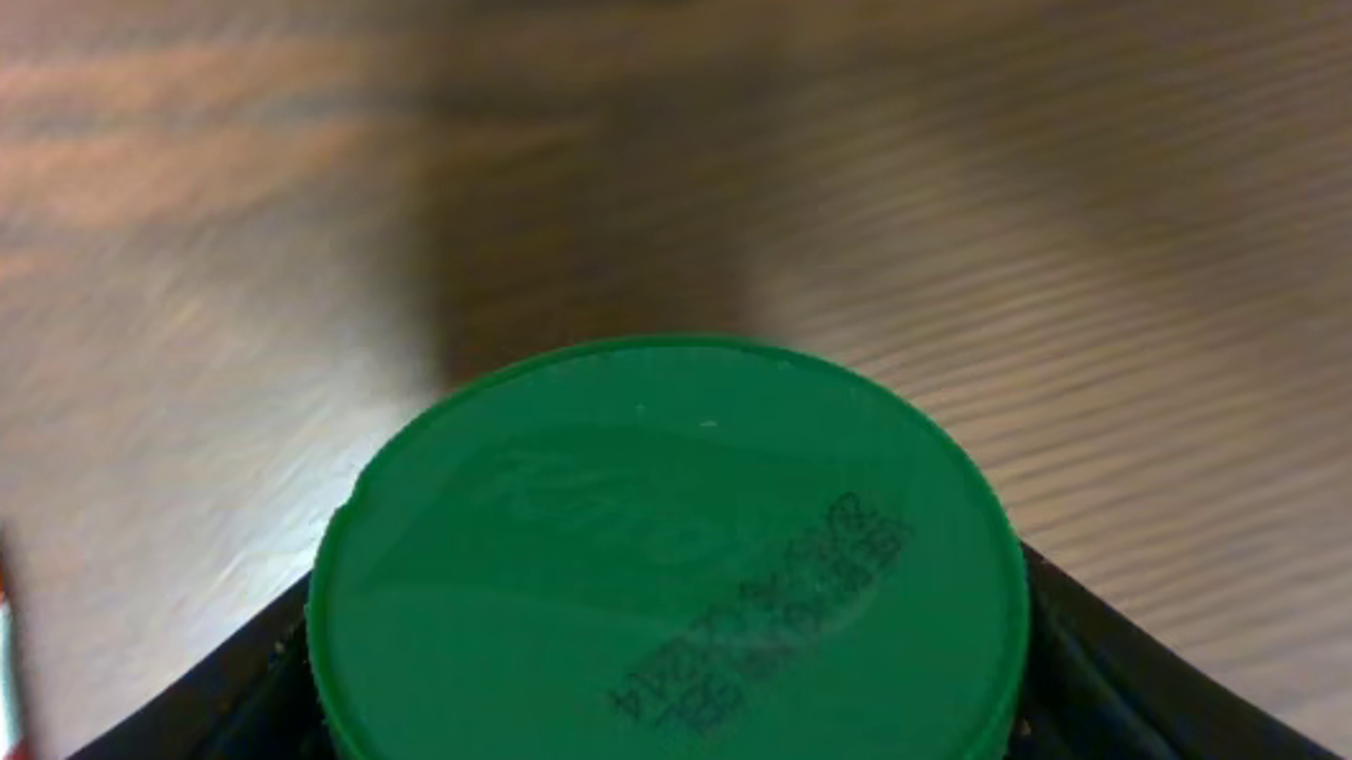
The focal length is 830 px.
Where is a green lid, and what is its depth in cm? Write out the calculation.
Pixel: (669, 562)
Edge pixels: (320, 555), (1019, 555)
Span in the image = 1019 - 320 = 699 px
Physical span ~ 6.0 cm
Depth = focal length * physical span / span in the image = 830 * 6.0 / 699 = 7.1 cm
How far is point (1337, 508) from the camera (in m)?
0.185
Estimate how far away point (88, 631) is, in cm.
15.2
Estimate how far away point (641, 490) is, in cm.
7.5
